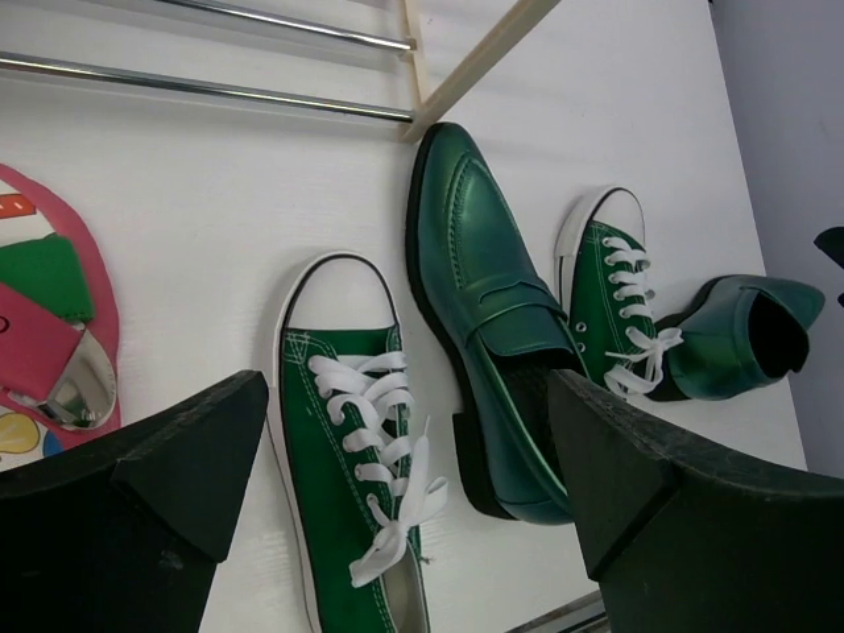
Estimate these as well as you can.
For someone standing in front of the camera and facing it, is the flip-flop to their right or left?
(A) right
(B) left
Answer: A
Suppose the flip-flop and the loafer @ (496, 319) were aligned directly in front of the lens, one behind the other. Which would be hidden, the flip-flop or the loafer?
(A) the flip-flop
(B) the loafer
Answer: B
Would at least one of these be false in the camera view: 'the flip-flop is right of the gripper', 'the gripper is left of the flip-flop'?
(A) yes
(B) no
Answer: A
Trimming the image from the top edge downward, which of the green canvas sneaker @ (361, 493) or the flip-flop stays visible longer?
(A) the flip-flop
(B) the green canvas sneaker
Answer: B
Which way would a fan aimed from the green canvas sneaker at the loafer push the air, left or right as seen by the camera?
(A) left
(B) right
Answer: B
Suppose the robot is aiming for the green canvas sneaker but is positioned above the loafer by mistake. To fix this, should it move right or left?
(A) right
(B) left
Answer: B
